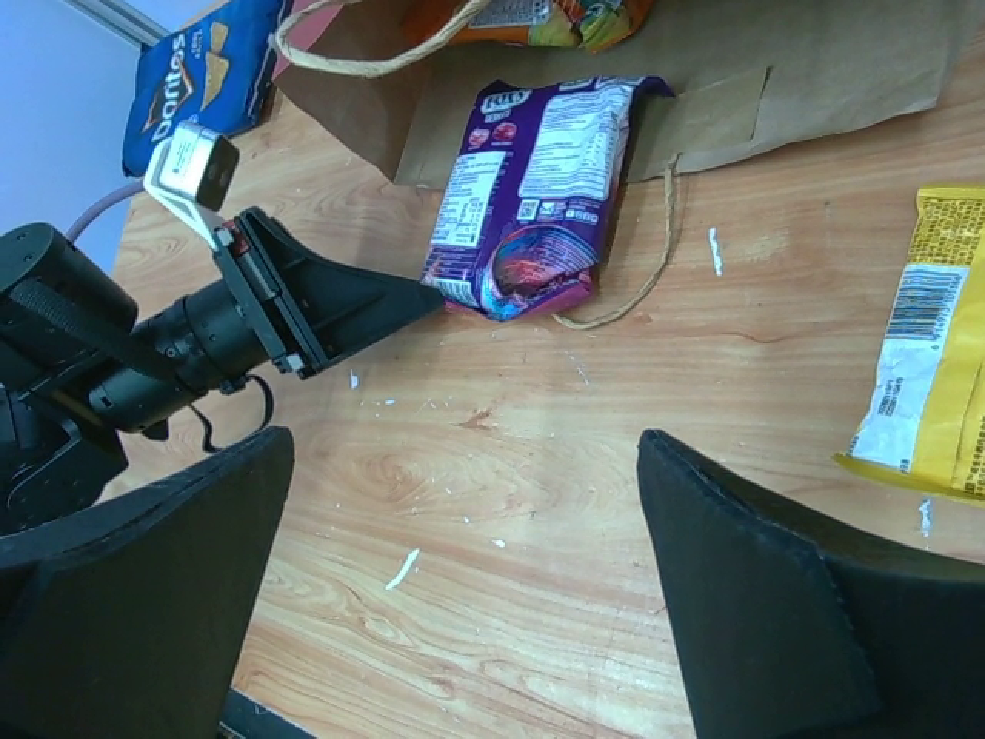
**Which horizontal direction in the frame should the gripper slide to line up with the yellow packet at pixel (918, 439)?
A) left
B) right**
B

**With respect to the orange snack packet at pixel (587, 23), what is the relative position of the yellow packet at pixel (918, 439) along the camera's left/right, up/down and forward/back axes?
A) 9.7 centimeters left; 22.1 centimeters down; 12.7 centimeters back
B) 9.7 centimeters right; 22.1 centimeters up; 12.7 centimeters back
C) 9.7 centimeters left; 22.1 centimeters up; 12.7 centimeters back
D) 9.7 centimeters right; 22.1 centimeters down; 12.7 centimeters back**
D

